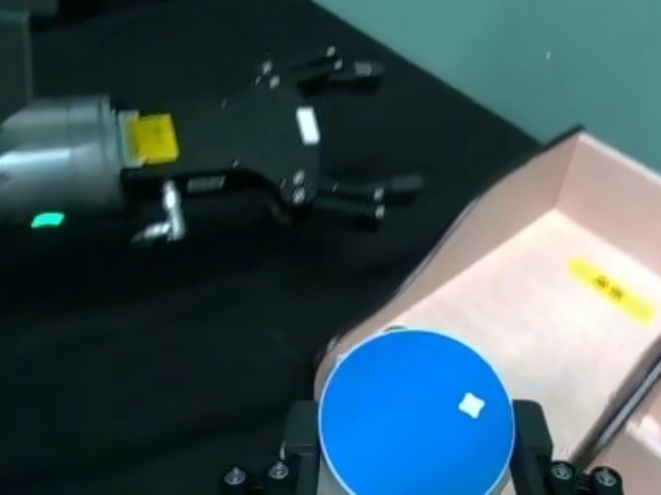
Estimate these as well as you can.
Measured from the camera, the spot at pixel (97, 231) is 47 centimetres away.
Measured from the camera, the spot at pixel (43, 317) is 41 centimetres away.
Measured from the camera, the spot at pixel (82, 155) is 29 centimetres away.
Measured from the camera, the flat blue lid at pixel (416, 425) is 15 centimetres away.
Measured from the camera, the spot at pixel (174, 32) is 68 centimetres away.
